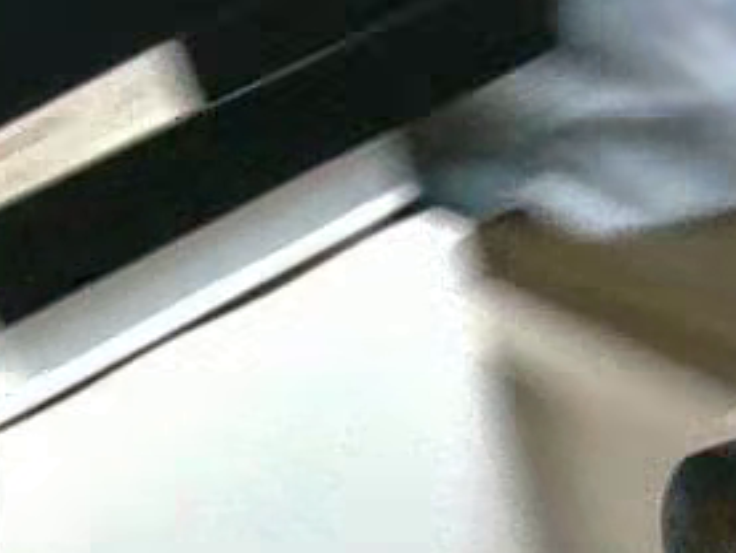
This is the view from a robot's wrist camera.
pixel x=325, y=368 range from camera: 32.6 cm
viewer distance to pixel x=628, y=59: 34.2 cm
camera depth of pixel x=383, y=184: 34.5 cm
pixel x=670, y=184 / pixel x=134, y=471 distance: 18.5 cm
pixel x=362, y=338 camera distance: 33.2 cm
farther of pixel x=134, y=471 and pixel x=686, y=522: pixel x=134, y=471
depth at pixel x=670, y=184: 34.8 cm
